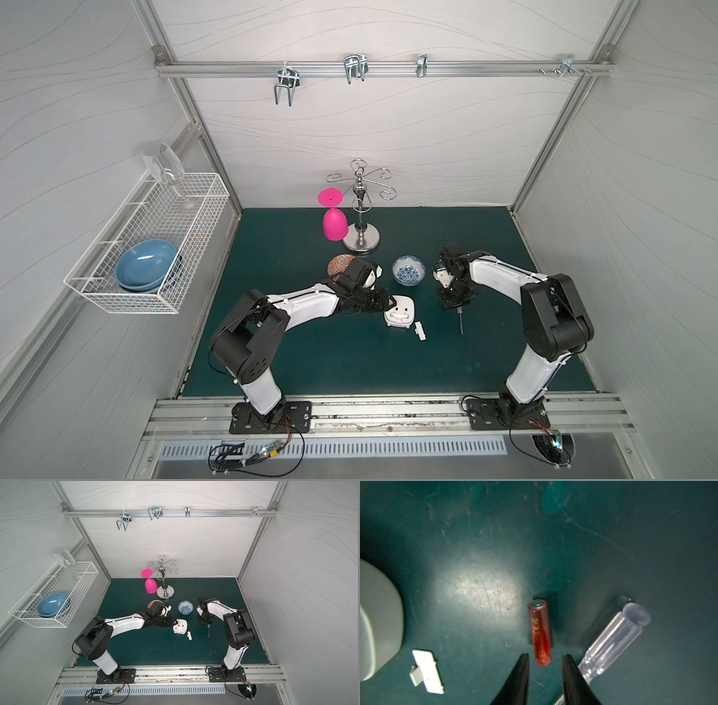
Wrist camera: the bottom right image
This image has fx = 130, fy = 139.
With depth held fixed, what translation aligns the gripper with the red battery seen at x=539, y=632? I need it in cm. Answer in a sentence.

0.2 cm left and 2.3 cm up should do it.

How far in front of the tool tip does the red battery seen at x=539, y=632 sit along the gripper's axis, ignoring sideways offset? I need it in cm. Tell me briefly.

Approx. 0.5 cm.

